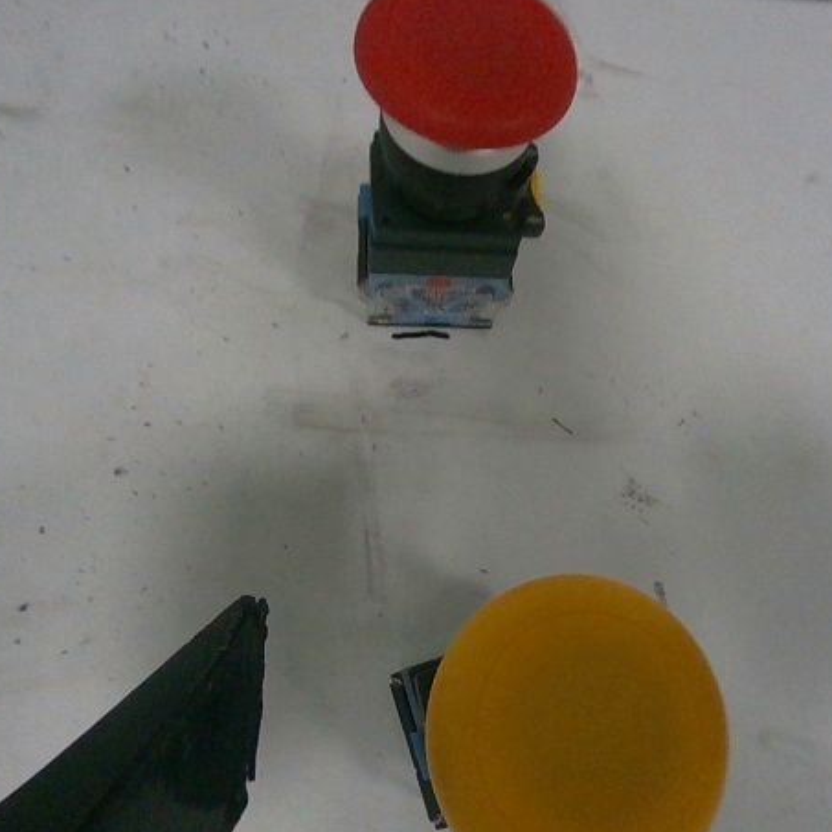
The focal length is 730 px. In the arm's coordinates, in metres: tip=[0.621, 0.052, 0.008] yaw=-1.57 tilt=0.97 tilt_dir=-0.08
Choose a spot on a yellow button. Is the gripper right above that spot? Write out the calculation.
Yellow button: at (581, 722)
Where the gripper would land: (534, 598)
Offset right in the image ≈ 0.003 m
Offset up in the image ≈ -0.017 m
Image right, in the arm's axes = (cos(yaw), sin(yaw)) = (cos(-1.57), sin(-1.57)) = (0.001, -1.000)
Image up, in the arm's axes = (-sin(yaw), cos(yaw)) = (1.000, 0.001)
Move = offset right × image right + offset up × image up = 0.003 × (0.001, -1.000) + (-0.017) × (1.000, 0.001) = (-0.017, -0.003) m
Goal = tip + move = (0.621, 0.052) + (-0.017, -0.003) = (0.604, 0.049) m
Length of the move = √((-0.017)² + (-0.003)²) = 0.017 m
Lined up (within 0.02 m)? 0.017 < 0.02, so yes
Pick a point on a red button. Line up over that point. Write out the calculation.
Red button: at (461, 63)
Where the gripper would land: (534, 598)
Offset right in the image ≈ -0.014 m
Offset up in the image ≈ 0.085 m
Image right, in the arm's axes = (cos(yaw), sin(yaw)) = (cos(-1.57), sin(-1.57)) = (0.001, -1.000)
Image up, in the arm's axes = (-sin(yaw), cos(yaw)) = (1.000, 0.001)
Move = offset right × image right + offset up × image up = -0.014 × (0.001, -1.000) + 0.085 × (1.000, 0.001) = (0.085, 0.014) m
Goal = tip + move = (0.621, 0.052) + (0.085, 0.014) = (0.706, 0.066) m
Length of the move = √(0.085² + 0.014²) = 0.086 m
Lined up before moving (within 0.02 m)? 0.086 ≥ 0.02, so no
